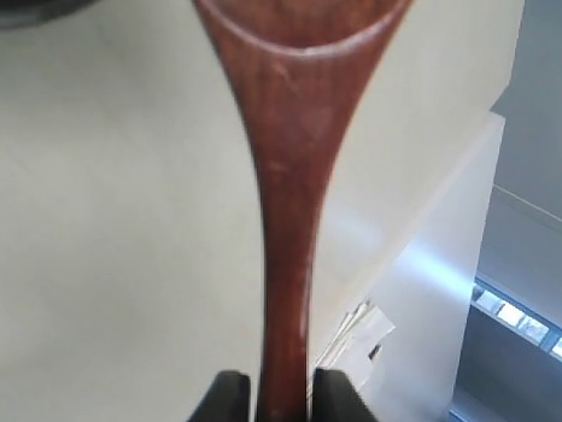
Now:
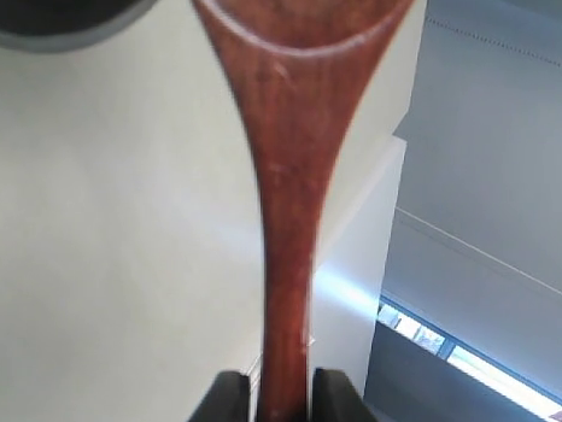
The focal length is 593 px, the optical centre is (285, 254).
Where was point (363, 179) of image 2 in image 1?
[455, 157]
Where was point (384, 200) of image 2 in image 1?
[479, 180]
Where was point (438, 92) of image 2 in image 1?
[548, 63]
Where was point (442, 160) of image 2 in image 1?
[550, 138]
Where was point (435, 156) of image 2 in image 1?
[543, 133]
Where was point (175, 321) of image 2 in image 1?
[247, 300]
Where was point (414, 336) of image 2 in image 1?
[517, 325]
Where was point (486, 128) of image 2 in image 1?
out of view
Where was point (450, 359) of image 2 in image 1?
[554, 352]
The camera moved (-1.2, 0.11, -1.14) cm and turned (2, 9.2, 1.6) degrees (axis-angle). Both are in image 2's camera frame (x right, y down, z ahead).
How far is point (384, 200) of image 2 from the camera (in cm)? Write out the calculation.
Same point in image 1: (479, 180)
Lens distortion: small
Corrected for the turn = (479, 180) rotated by (-2, -9.2, -1.6) degrees = (376, 199)
Parallax in x = 376 − 384 = -8 px, too small to triangulate
Estimated depth ≈ 69.1 cm
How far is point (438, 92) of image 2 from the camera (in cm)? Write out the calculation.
Same point in image 1: (548, 63)
Lens distortion: small
Corrected for the turn = (548, 63) rotated by (-2, -9.2, -1.6) degrees = (434, 90)
Parallax in x = 434 − 438 = -4 px, too small to triangulate
Estimated depth ≈ 104.2 cm
